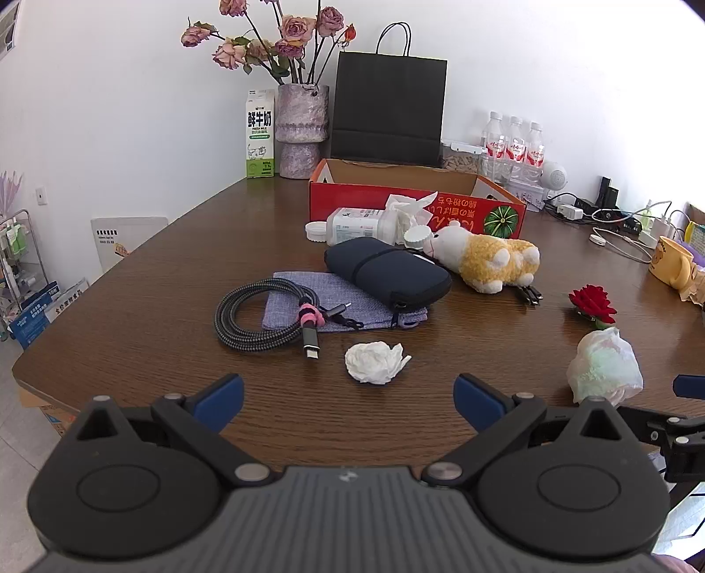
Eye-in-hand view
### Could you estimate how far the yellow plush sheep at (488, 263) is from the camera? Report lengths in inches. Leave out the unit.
12.4

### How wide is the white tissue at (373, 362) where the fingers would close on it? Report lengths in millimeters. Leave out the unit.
43

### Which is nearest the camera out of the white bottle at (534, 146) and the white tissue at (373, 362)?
white tissue

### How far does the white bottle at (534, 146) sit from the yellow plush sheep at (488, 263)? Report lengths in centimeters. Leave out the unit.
65.0

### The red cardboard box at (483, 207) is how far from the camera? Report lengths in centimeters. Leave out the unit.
44.5

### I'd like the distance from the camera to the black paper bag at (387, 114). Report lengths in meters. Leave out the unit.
0.674

